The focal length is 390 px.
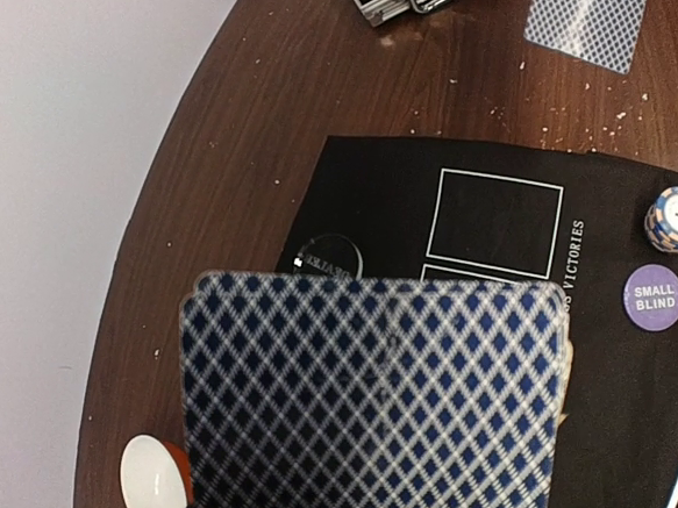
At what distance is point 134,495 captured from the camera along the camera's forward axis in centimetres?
32.9

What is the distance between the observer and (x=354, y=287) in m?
0.060

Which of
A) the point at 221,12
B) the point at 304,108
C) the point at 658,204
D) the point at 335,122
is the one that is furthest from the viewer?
the point at 221,12

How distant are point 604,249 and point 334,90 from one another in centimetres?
31.6

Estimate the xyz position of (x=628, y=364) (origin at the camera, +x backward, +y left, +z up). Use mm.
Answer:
(-205, -194, -72)

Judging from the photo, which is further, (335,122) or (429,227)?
(335,122)

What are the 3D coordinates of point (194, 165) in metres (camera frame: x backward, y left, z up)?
(-0.497, 0.195, 0.120)

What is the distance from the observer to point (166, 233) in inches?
19.06

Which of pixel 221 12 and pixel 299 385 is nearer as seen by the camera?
pixel 299 385

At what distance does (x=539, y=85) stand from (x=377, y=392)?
34.1 centimetres

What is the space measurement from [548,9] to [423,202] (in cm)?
17.8

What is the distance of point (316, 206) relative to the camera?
1.184 ft

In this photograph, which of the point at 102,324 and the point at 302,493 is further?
the point at 102,324

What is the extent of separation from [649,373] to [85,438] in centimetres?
70.6

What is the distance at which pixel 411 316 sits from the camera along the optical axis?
57 millimetres

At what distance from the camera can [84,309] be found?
0.509 meters

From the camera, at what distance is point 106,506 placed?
42.1 centimetres

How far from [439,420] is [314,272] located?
284 mm

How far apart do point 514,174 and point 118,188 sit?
1.772 ft

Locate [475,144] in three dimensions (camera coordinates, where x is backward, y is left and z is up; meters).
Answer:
(-0.290, -0.107, 0.088)

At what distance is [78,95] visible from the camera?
45.2 cm

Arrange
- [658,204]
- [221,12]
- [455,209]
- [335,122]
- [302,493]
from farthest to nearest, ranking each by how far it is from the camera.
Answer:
[221,12]
[335,122]
[455,209]
[658,204]
[302,493]

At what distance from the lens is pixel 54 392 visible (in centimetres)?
47.2
